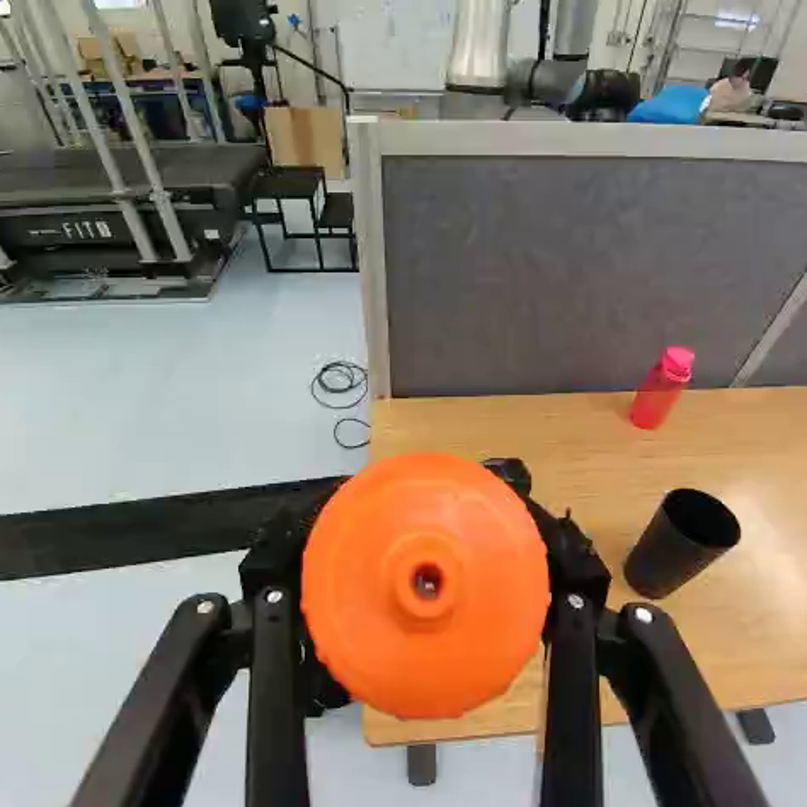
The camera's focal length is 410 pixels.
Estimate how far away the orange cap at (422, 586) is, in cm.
11.2
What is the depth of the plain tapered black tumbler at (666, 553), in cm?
56.7
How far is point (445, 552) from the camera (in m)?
0.101
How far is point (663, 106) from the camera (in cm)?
241.4
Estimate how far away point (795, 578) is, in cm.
61.1
